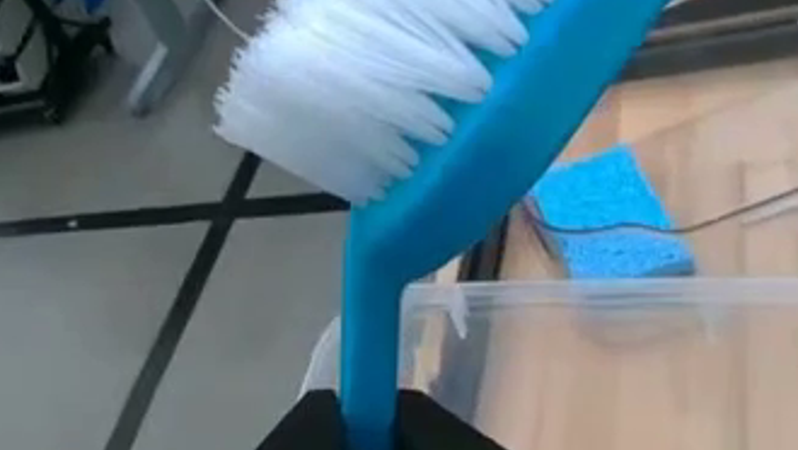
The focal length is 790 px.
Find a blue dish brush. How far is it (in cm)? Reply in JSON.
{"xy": [455, 25], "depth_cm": 8.5}
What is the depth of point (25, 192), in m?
2.595
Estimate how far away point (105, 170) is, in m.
2.477
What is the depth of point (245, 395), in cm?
165.4
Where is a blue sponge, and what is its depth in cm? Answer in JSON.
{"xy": [591, 192], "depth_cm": 47.1}
